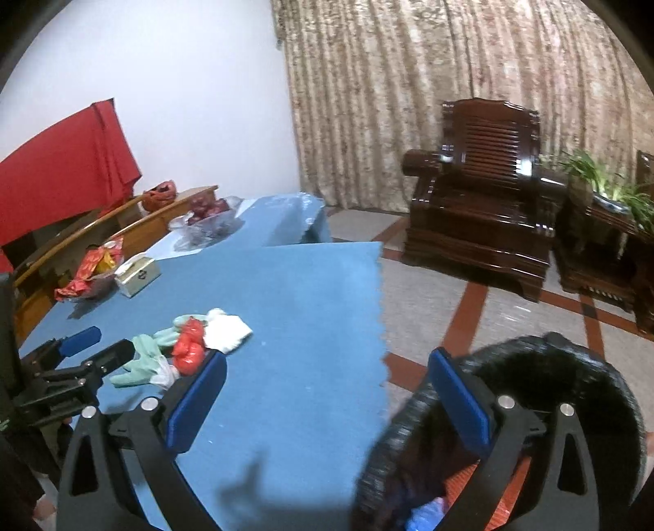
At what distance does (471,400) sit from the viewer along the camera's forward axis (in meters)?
0.068

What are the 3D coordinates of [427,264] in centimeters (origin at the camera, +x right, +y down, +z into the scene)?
(57.2, -7.7, 135.2)

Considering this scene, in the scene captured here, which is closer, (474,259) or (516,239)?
(516,239)

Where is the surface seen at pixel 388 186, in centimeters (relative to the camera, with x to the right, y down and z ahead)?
(54.4, -81.7, 209.6)

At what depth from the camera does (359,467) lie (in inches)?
6.95

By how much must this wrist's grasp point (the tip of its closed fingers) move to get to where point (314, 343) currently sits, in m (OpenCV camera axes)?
(-0.018, 0.049, 0.193)

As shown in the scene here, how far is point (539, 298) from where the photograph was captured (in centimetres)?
93.3

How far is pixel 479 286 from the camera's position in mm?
1107

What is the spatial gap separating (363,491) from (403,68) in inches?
90.69

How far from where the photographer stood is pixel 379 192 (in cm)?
217.1

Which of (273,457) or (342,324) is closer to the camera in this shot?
(273,457)

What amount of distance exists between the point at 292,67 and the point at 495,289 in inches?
105.71

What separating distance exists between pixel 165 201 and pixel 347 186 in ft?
5.387

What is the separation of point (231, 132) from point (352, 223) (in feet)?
4.345

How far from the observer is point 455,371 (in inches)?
3.32

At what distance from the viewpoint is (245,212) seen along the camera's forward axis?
93.9cm

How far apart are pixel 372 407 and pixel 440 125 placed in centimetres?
195.1

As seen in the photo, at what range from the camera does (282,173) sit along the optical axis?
2377 millimetres

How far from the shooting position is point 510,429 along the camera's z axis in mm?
48

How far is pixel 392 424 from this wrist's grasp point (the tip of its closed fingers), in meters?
0.119

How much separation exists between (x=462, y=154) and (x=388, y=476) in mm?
1765

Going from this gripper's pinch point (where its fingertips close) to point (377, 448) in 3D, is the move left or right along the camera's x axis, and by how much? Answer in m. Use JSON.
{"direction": "right", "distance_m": 0.040}

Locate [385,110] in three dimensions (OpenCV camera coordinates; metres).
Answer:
(0.485, -1.403, 1.720)

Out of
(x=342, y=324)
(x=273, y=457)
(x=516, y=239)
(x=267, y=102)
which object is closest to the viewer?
(x=273, y=457)

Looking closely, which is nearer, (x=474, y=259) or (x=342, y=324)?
(x=342, y=324)

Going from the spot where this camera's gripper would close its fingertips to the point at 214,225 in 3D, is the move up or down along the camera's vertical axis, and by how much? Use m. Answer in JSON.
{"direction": "up", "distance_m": 0.193}

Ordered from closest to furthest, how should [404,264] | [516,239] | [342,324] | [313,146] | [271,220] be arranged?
[342,324]
[271,220]
[516,239]
[404,264]
[313,146]
